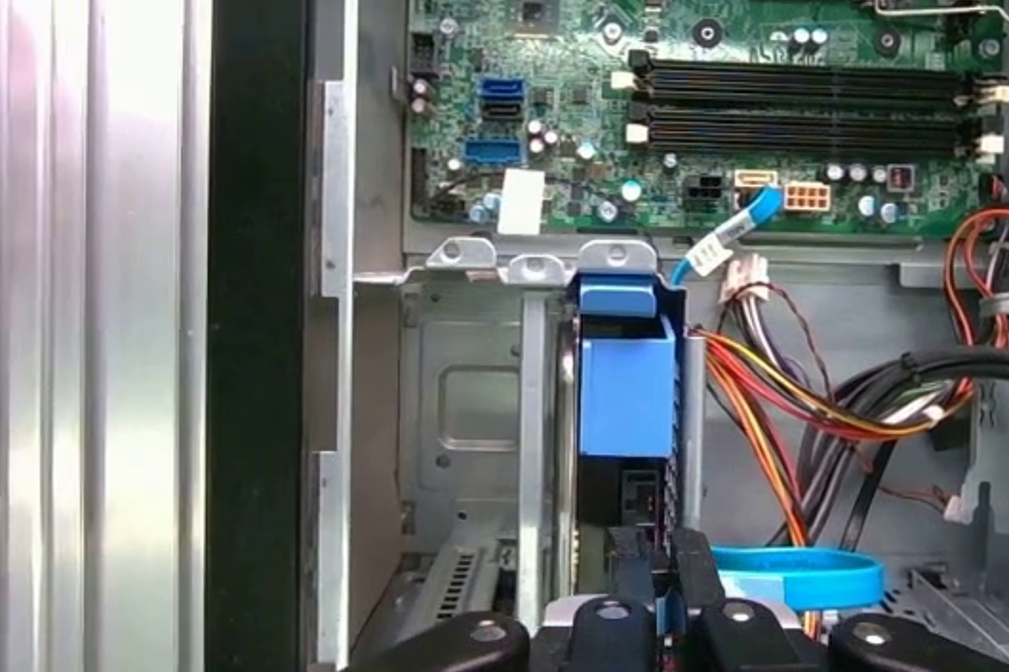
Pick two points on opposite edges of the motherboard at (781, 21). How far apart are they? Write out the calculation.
True span: about 24.7 cm
Endpoints: (407, 16), (1003, 25)
Span in the image = sqrt((1003 - 407)^2 + (25 - 16)^2) = 596 px
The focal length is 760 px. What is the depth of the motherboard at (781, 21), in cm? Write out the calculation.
Depth = focal length * true span / span in the image = 760 * 24.7 / 596 = 31.5 cm
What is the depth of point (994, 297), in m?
0.289
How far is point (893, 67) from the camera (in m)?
0.313
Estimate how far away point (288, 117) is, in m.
0.149
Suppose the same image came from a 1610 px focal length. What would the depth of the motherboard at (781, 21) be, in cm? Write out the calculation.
Depth = focal length * true span / span in the image = 1610 * 24.7 / 596 = 66.7 cm
